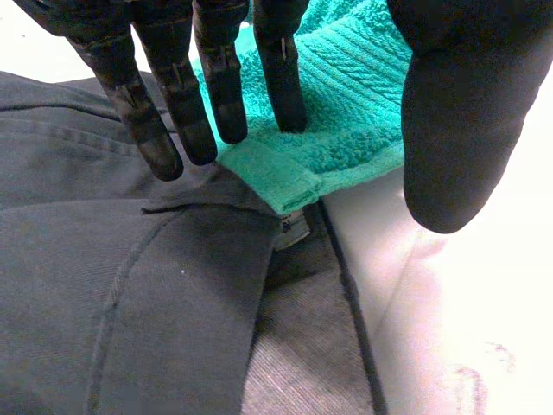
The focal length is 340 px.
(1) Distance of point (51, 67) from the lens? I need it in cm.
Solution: It's about 48.6cm away.
